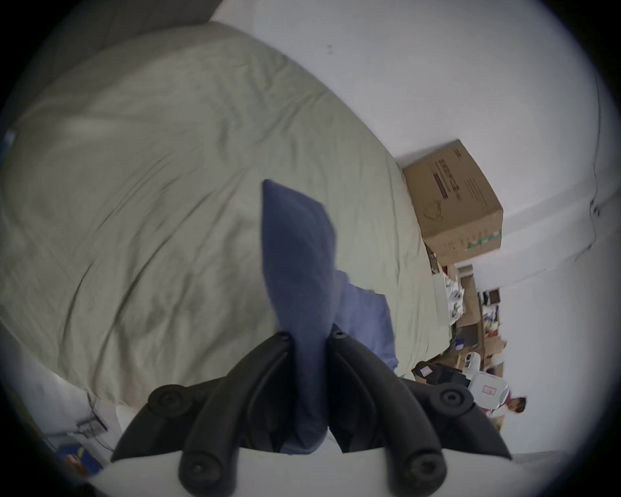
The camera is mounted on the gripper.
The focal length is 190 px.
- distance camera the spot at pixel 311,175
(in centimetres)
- Roughly 37.4 cm.
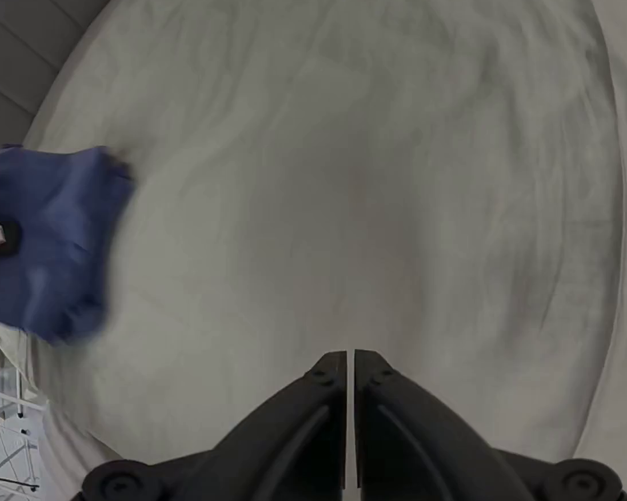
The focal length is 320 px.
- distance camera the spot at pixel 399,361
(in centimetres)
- Roughly 15.3 cm.
